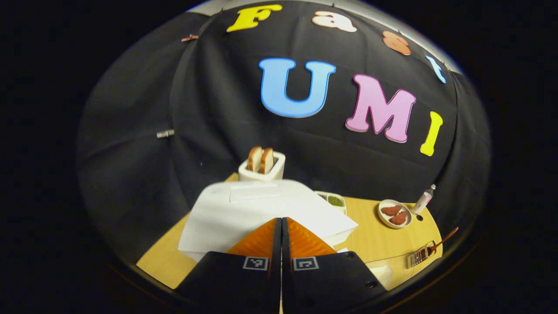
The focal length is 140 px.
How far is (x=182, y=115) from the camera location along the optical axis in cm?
59.6

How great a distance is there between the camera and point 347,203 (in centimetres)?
54.3

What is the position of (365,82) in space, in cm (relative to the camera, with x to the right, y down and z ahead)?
(37.8, -38.5, 42.8)

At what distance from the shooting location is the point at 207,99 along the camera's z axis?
578 mm

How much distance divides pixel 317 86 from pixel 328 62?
15.2cm

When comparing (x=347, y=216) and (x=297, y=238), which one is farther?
(x=347, y=216)

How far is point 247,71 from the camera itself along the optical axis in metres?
0.52

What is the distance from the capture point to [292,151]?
631mm

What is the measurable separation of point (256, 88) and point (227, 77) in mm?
170

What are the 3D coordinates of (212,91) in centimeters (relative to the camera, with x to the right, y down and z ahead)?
(-33.2, -38.7, 55.7)

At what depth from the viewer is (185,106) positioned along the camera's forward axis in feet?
1.90

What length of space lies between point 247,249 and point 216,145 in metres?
0.69

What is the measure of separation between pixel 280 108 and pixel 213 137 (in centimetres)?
38.2

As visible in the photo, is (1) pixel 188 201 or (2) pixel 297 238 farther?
(1) pixel 188 201

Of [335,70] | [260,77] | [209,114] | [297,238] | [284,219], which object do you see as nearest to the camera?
[297,238]

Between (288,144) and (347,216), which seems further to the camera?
(288,144)

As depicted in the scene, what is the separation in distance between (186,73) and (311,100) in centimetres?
70.2

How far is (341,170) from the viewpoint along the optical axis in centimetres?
61.8

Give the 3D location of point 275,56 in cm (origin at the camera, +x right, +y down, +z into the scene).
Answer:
(-1.8, -53.5, 46.7)

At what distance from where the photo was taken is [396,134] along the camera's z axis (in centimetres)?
47.7

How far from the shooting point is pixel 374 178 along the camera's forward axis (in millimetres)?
591

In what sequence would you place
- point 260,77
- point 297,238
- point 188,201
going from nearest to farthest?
point 297,238 → point 260,77 → point 188,201

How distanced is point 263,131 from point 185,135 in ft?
1.47
